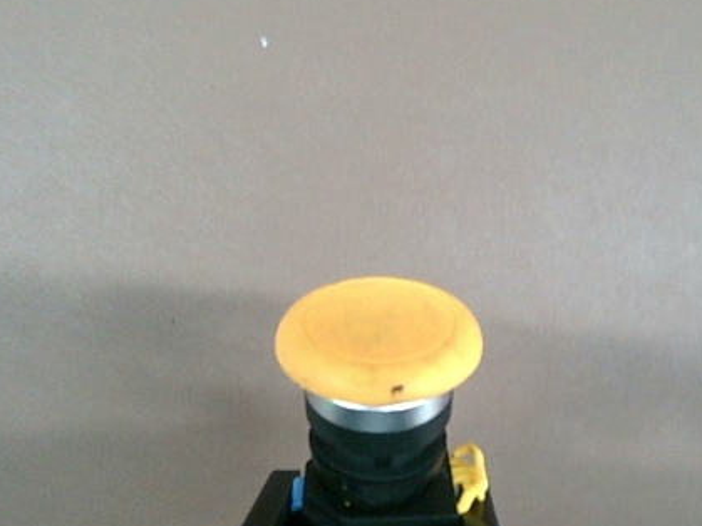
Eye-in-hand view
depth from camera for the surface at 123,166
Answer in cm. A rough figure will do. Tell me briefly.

The distance between the lens and the surface at 123,166 is 24 cm.

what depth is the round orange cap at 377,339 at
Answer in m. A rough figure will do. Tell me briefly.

The round orange cap at 377,339 appears at a camera distance of 0.12 m.

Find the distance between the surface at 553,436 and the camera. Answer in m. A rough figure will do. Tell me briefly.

From where the picture was taken, the surface at 553,436 is about 0.24 m away.

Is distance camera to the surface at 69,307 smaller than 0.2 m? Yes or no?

no

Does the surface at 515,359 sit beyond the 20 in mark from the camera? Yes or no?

no

